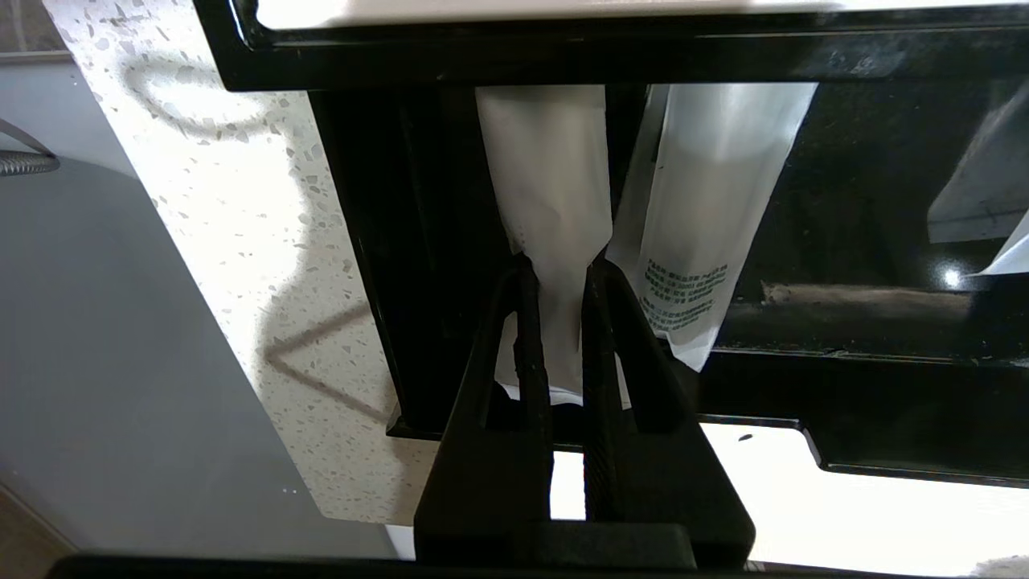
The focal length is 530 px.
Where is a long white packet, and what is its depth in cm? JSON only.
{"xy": [730, 121], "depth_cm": 11.2}
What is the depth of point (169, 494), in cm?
119.2
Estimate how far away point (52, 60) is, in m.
0.421
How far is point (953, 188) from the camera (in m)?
0.144
